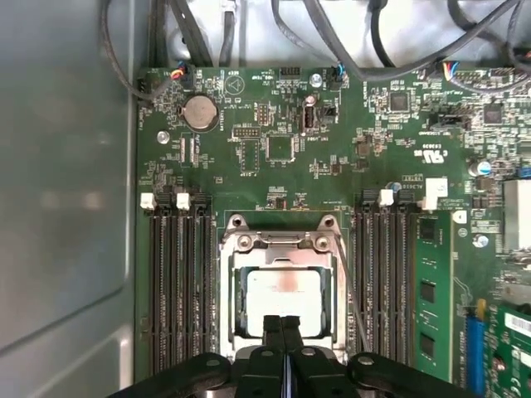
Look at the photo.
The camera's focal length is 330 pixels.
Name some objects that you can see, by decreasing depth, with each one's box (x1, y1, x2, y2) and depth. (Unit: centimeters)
1. black cable: [219, 12, 236, 67]; 21.7 cm
2. black cable: [168, 0, 213, 67]; 21.5 cm
3. black cable: [270, 0, 337, 64]; 21.3 cm
4. black memory slot: [183, 216, 195, 358]; 20.0 cm
5. black memory slot: [169, 216, 182, 366]; 19.9 cm
6. black memory slot: [149, 216, 160, 375]; 19.8 cm
7. black memory slot: [363, 207, 374, 351]; 19.8 cm
8. black memory slot: [354, 213, 366, 352]; 19.8 cm
9. black memory slot: [378, 208, 391, 357]; 19.7 cm
10. black memory slot: [372, 211, 383, 354]; 19.7 cm
11. black memory slot: [396, 208, 408, 363]; 19.7 cm
12. green expansion card: [134, 66, 531, 396]; 19.6 cm
13. black memory slot: [388, 207, 397, 361]; 19.5 cm
14. black memory slot: [406, 213, 416, 366]; 19.5 cm
15. black cable: [508, 0, 531, 75]; 19.3 cm
16. black cable: [447, 0, 508, 61]; 19.2 cm
17. black cable: [100, 0, 172, 101]; 16.6 cm
18. black cable: [304, 0, 519, 81]; 15.0 cm

